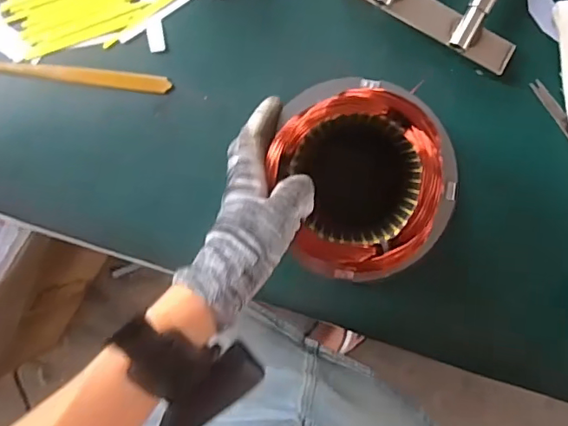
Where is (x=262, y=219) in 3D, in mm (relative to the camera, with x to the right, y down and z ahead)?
(-12, 2, 356)

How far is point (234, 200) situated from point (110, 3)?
1.036ft

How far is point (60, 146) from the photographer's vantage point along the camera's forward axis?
1.834ft

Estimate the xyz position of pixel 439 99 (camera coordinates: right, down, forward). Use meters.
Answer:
(0.172, -0.126, 0.546)

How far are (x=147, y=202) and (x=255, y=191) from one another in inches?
9.34

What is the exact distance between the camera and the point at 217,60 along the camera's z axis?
55.4cm

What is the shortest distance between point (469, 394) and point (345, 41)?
1.038m

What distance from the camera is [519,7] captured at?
1.708 ft

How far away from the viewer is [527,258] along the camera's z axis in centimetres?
53.6

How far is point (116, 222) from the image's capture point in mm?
577

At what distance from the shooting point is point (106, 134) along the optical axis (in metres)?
0.561

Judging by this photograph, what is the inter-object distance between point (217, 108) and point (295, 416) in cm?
30.9

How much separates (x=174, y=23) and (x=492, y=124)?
1.181 ft

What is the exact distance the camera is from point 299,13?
54.6cm

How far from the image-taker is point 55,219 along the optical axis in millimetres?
573

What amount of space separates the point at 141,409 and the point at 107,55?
36.1cm

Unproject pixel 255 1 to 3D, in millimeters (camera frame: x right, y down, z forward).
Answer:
(-30, -229, 548)

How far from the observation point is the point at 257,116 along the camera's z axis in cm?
40.1
